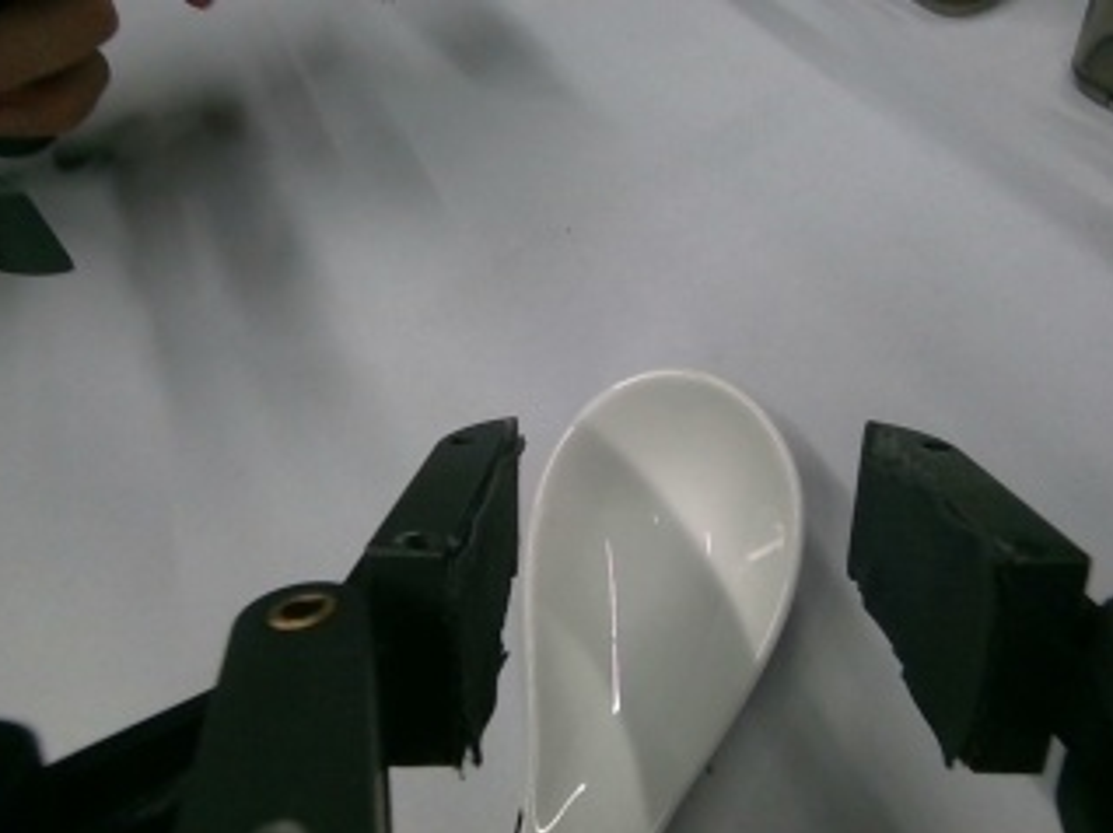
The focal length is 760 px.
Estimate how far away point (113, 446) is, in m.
0.172
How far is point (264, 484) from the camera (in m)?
0.156
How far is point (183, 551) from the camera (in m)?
0.152
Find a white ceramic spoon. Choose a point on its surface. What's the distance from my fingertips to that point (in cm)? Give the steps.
Where the fingertips would meet: pixel (671, 479), depth ≈ 11.2 cm
White ceramic spoon: pixel (656, 670), depth ≈ 11.6 cm
Forward = object depth − fingertip depth = 11.6 − 11.2 = 0.4 cm
Right of the fingertips ≈ -0.2 cm
Down from the fingertips ≈ 2.9 cm
Straight-line distance = √(forward² + right² + down²) = √(0.4² + (-0.2)² + 2.9²) = 2.9 cm
